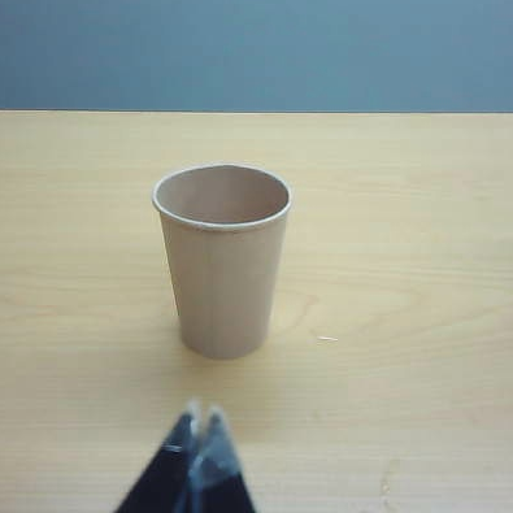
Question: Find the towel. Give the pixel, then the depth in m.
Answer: I'd need a view that shows the towel, and this one doesn't.

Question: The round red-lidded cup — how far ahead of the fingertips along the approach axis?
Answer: I'd need a view that shows the round red-lidded cup, and this one doesn't.

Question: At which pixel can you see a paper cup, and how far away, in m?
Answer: (221, 259), 0.296 metres

